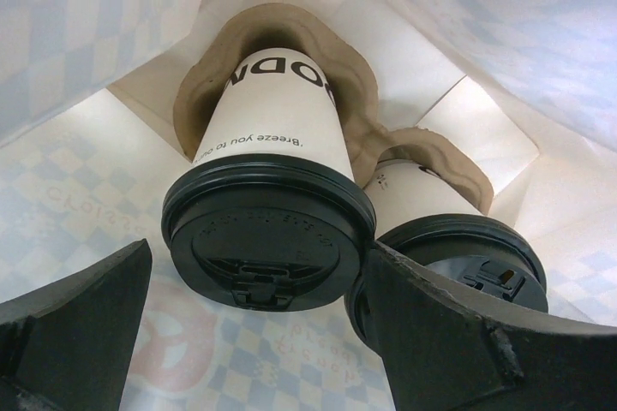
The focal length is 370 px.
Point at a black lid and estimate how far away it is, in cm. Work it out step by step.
Location: (269, 222)
Endpoints: (163, 232), (373, 232)
Size in the image = 373 - 163 = 210 px
True size ≈ 7.9 cm
Depth = focal length · true size / size in the image = 370 · 7.9 / 210 = 13.9 cm
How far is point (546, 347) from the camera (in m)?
0.054
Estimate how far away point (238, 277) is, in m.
0.154
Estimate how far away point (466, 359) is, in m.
0.074
